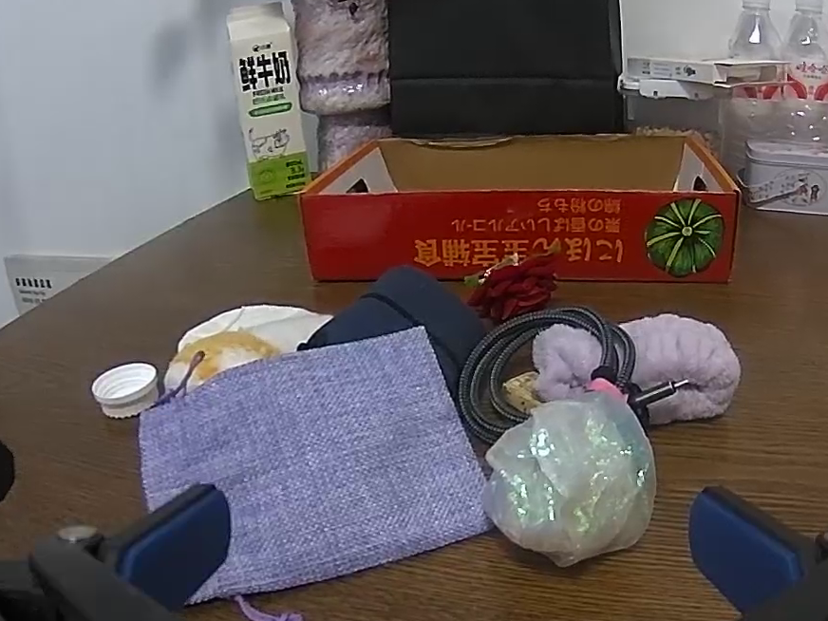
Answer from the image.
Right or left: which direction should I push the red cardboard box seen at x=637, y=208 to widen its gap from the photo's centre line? Right
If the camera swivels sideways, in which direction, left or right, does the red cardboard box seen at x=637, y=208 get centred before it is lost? Right
